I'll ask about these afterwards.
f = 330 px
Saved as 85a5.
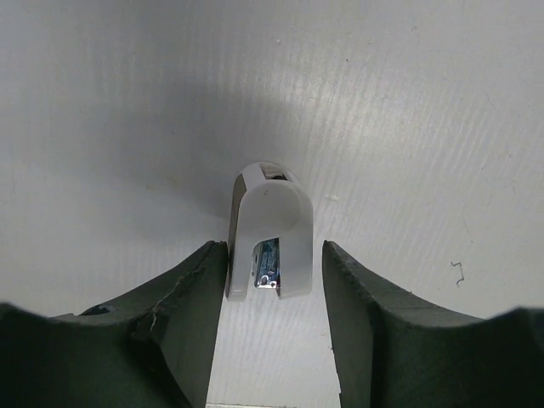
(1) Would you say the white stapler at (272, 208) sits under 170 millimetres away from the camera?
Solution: Yes
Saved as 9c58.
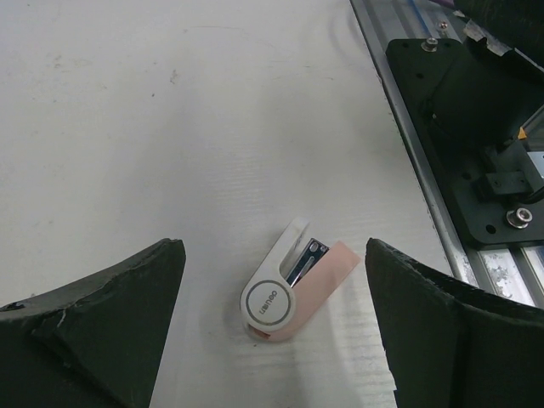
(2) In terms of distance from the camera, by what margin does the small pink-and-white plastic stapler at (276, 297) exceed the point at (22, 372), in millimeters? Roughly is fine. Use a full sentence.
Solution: Subtracting the depth of the point at (22, 372) from that of the small pink-and-white plastic stapler at (276, 297) gives 95 millimetres.
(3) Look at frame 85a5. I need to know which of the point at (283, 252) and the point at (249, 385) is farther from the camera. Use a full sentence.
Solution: Measured from the camera, the farther of the point at (283, 252) and the point at (249, 385) is the point at (249, 385).
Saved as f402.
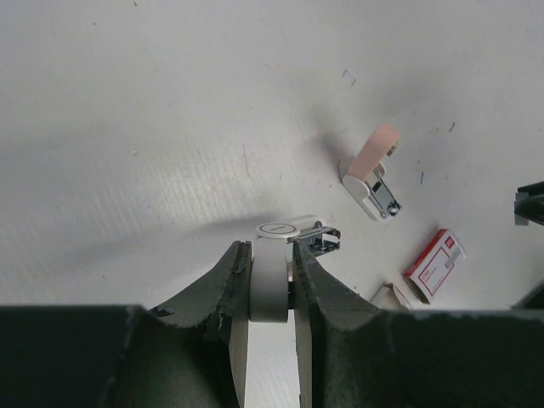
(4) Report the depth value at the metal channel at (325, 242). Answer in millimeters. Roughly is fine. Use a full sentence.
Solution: The metal channel at (325, 242) appears at a camera distance of 211 millimetres.
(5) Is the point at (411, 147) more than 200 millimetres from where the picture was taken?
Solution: Yes
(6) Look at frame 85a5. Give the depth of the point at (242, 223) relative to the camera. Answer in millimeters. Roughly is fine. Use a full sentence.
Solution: The point at (242, 223) has a depth from the camera of 126 millimetres.
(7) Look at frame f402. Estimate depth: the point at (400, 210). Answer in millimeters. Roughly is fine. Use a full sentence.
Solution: Along the camera's viewing axis, the point at (400, 210) is 317 millimetres out.
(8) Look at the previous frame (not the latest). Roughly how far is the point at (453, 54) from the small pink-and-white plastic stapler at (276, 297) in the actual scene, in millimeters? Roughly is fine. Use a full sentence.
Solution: In the real scene, the point at (453, 54) and the small pink-and-white plastic stapler at (276, 297) are separated by 267 millimetres, point to point.
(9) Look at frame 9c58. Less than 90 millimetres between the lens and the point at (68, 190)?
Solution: No
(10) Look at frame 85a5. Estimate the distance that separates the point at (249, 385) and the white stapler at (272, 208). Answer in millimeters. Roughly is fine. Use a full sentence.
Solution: The distance separating the point at (249, 385) and the white stapler at (272, 208) is roughly 138 millimetres.
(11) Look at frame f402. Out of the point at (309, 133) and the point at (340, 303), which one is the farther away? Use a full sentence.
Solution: Measured from the camera, the farther of the point at (309, 133) and the point at (340, 303) is the point at (309, 133).
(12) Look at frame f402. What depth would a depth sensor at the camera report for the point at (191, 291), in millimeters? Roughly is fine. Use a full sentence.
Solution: The z-distance from the camera to the point at (191, 291) is 89 millimetres.
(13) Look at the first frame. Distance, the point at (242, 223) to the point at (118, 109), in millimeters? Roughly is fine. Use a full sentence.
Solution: A straight line from the point at (242, 223) to the point at (118, 109) would be 73 millimetres long.
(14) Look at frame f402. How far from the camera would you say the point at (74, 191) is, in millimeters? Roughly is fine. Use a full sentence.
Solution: The distance from the camera to the point at (74, 191) is 206 millimetres.
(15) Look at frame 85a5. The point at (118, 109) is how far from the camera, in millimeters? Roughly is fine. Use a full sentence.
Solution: The distance from the camera to the point at (118, 109) is 139 millimetres.
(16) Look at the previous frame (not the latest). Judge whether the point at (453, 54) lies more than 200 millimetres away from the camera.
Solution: Yes
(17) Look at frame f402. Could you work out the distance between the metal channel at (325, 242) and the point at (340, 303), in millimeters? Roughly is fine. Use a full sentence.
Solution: The straight-line distance between the metal channel at (325, 242) and the point at (340, 303) is 133 millimetres.
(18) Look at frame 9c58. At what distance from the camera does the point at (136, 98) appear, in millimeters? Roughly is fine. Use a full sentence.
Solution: The point at (136, 98) sits 248 millimetres from the camera.
